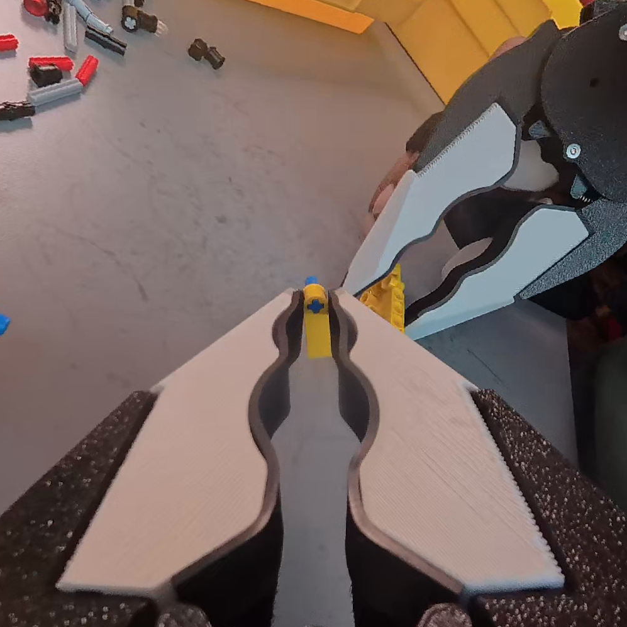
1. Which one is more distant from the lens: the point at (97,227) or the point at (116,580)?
The point at (97,227)
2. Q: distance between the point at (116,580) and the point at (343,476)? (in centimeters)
About 13.8 cm
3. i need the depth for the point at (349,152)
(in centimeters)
About 31.4 cm
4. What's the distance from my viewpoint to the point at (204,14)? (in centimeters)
About 28.5 cm
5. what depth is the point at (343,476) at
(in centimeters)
About 19.2 cm
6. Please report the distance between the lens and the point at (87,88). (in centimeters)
About 20.8 cm
